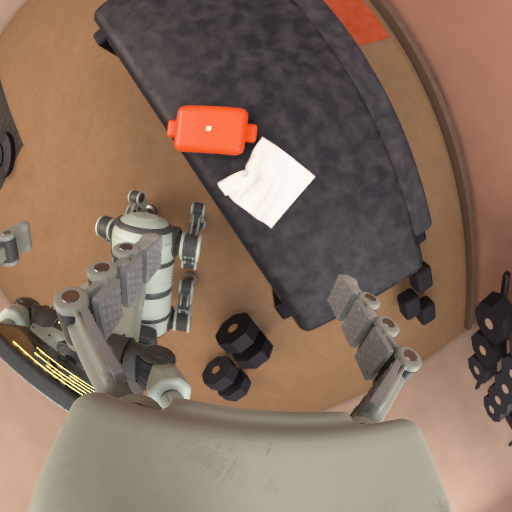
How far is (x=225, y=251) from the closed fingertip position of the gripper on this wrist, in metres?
1.127

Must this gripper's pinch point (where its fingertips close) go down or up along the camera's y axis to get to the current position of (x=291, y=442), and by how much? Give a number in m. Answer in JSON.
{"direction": "down", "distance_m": 0.026}

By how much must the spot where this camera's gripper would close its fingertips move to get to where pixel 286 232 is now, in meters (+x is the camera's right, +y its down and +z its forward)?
(0.094, -0.079, 0.541)

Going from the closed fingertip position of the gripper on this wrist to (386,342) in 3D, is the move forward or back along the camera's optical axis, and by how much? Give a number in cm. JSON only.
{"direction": "back", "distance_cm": 5.7}

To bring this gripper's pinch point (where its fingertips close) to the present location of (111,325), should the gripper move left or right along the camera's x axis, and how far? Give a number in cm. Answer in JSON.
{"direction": "left", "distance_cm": 5.9}

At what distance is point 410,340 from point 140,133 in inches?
95.54

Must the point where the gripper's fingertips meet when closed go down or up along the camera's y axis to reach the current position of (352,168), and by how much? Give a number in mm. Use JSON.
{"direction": "up", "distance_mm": 263}

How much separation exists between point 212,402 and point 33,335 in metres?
1.975

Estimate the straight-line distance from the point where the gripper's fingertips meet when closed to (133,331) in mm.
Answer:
504

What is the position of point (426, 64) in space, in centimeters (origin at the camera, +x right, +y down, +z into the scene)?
(93.8, -105.4, 73.5)

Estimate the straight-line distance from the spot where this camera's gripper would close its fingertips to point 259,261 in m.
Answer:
0.586

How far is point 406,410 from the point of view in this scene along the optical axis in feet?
4.864

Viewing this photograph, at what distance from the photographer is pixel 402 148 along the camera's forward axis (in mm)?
582

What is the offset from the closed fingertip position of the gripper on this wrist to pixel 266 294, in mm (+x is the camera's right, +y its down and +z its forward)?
(66, 219, 1232)

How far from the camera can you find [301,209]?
662 millimetres

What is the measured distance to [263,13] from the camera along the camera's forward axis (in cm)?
41.2

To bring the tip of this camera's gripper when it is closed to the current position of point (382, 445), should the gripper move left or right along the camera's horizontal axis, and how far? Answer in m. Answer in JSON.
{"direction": "right", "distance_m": 0.031}

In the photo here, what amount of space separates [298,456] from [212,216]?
1200 millimetres

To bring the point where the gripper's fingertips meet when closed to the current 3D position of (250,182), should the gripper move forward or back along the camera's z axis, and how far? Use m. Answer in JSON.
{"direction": "forward", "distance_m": 0.463}

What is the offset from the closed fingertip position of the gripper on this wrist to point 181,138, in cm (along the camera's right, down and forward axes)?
(-18.8, -31.1, 38.2)
